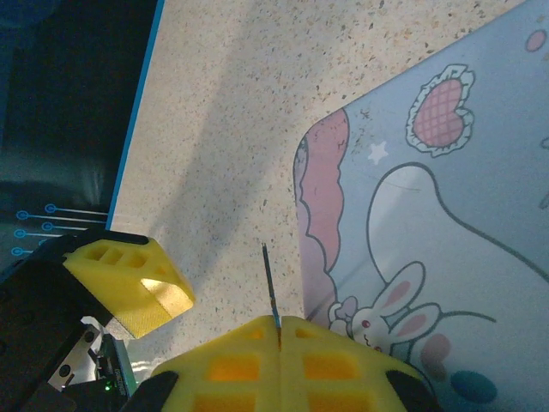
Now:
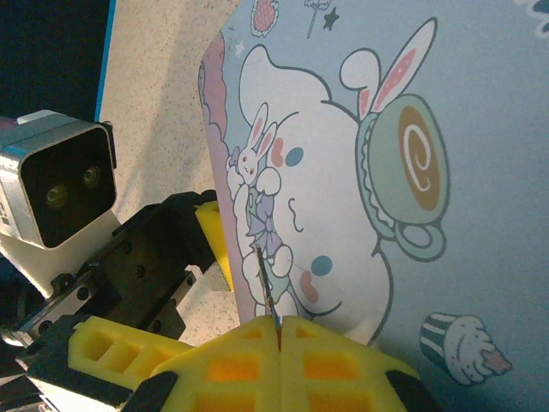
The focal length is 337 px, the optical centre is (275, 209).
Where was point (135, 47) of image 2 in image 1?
[170, 91]
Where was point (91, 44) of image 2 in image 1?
[127, 74]
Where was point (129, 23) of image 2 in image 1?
[166, 64]
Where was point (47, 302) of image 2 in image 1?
out of view
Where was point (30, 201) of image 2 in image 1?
out of view
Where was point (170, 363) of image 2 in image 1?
on the gripper
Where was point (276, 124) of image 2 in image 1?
hidden
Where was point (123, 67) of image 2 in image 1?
[157, 107]
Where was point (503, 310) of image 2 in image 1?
out of view
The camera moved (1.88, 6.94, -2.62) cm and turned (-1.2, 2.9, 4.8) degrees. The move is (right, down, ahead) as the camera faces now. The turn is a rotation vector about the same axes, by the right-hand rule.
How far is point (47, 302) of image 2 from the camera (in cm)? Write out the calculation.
Match in image 1: out of view, so can't triangulate
Estimated depth ~ 14.7 cm
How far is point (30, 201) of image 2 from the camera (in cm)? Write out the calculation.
Match in image 1: out of view, so can't triangulate
Estimated depth ~ 11.9 cm
